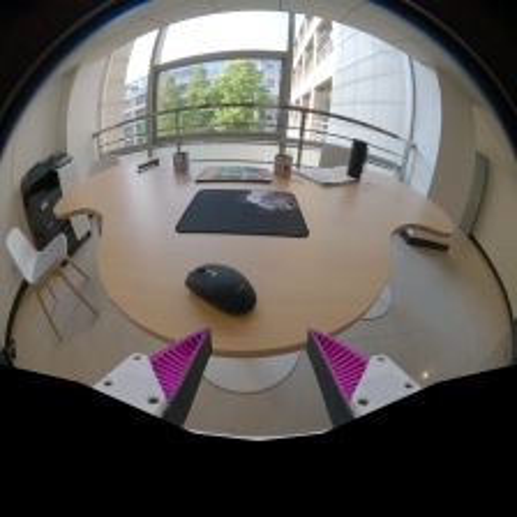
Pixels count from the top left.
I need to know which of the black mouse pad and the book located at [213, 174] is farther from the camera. book
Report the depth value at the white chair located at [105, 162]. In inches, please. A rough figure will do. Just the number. 49
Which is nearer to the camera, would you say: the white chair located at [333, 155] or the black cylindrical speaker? black cylindrical speaker
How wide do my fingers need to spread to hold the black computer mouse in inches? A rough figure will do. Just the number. 2
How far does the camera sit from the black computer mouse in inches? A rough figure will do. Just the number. 10
